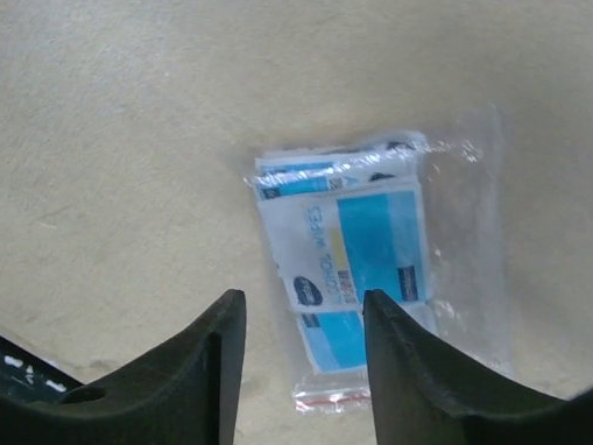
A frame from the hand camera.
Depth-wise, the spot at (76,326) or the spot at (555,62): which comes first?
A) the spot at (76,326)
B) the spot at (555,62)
B) the spot at (555,62)
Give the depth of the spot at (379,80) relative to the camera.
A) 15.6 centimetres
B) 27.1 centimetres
A) 15.6 centimetres
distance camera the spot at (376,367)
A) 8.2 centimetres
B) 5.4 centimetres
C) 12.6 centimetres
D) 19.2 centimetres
C) 12.6 centimetres
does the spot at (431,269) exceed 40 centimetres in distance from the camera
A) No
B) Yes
A) No
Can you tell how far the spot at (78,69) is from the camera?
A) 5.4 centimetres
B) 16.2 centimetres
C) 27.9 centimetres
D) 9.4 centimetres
B) 16.2 centimetres
